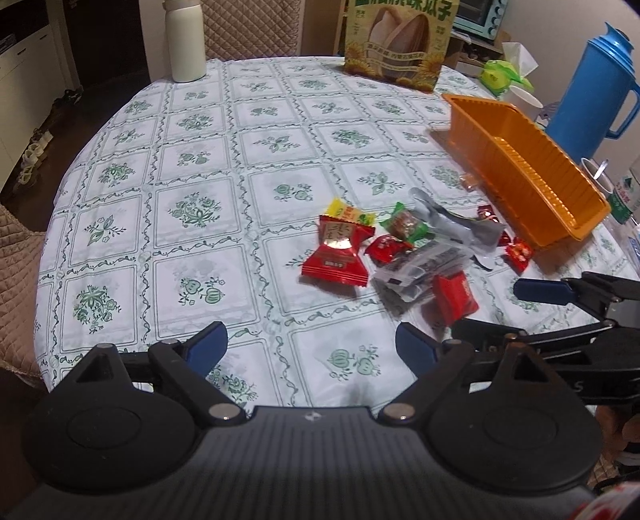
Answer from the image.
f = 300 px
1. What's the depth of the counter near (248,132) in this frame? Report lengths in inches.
13.9 inches
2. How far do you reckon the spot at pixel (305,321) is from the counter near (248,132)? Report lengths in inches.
10.1 inches
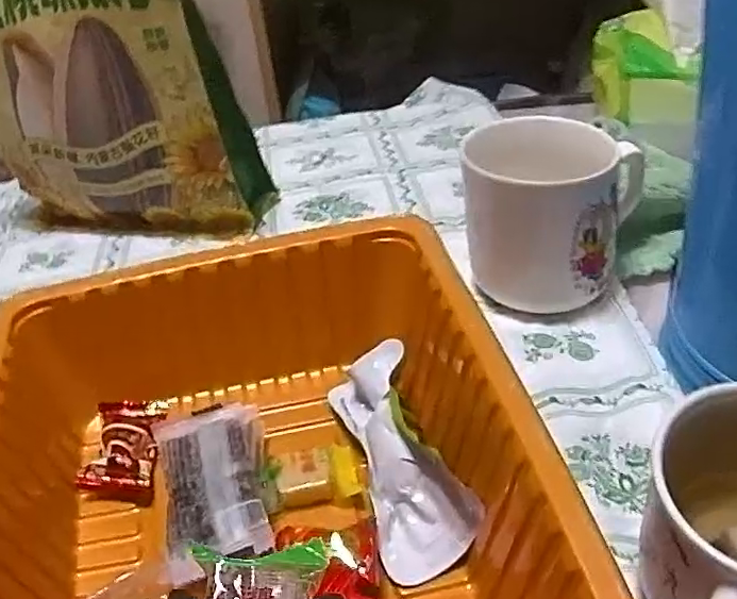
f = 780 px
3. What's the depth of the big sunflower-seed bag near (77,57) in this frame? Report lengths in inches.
17.8 inches
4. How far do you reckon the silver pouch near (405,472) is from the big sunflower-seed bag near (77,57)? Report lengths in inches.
12.8 inches
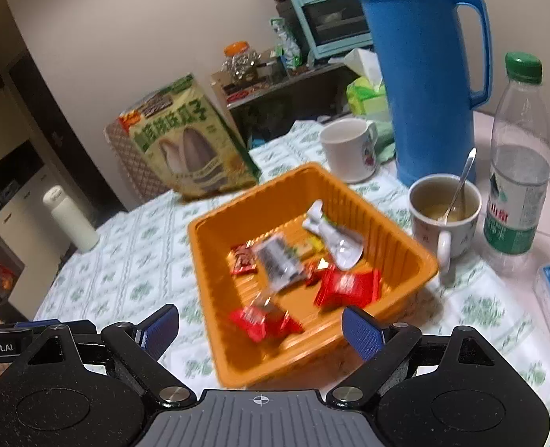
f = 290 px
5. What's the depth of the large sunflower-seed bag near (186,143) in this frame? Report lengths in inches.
20.1 inches
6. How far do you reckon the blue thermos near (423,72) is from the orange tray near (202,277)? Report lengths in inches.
13.9 inches
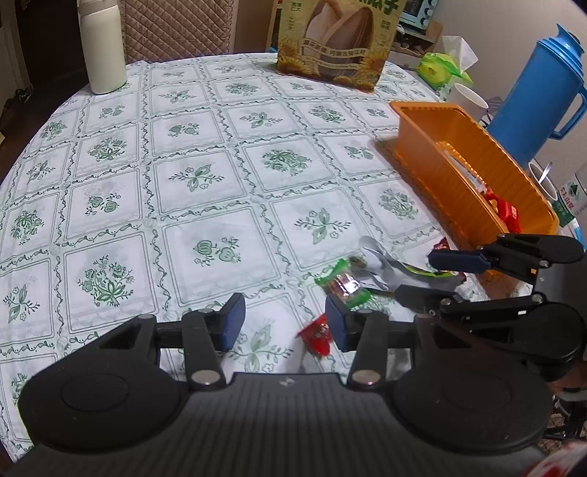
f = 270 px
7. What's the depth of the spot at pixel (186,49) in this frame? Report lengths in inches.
32.6 inches
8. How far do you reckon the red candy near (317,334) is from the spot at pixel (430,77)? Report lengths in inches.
28.3 inches
